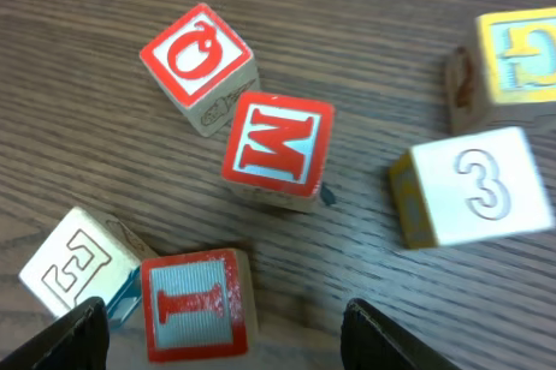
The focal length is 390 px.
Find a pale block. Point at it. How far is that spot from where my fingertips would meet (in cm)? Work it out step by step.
Where the fingertips would meet: at (221, 320), depth ≈ 9.5 cm
Pale block: at (197, 59), depth ≈ 13.2 cm
Ahead = object depth - fingertip depth = 13.2 - 9.5 = 3.7 cm
Right of the fingertips ≈ -0.8 cm
Down from the fingertips ≈ -7.5 cm
Straight-line distance = √(ahead² + right² + down²) = √(3.7² + (-0.8)² + (-7.5)²) = 8.4 cm
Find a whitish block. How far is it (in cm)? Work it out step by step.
Position in the image: (83, 264)
Opposite edges: (49, 237), (135, 308)
Size in the image = √((135 - 49)² + (308 - 237)²) = 112 px
Real size ≈ 3.8 cm
Depth = focal length × real size / size in the image = 390 × 3.8 / 112 = 13.2 cm
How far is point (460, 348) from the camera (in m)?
0.125
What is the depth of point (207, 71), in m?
0.130
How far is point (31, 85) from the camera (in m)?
0.178
